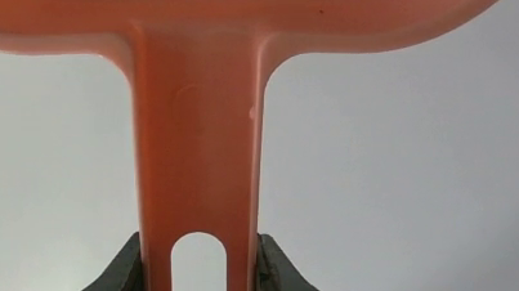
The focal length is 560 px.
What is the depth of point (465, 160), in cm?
31.7
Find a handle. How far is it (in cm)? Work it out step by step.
Location: (197, 77)
Edges: (140, 207), (256, 210)
Size in the image = √((256 − 140)² + (210 − 207)²) = 116 px
Physical size ≈ 2.5 cm
Distance from the camera = focal length × physical size / size in the image = 560 × 2.5 / 116 = 12.1 cm
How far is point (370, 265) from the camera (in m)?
0.37
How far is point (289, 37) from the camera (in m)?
0.11
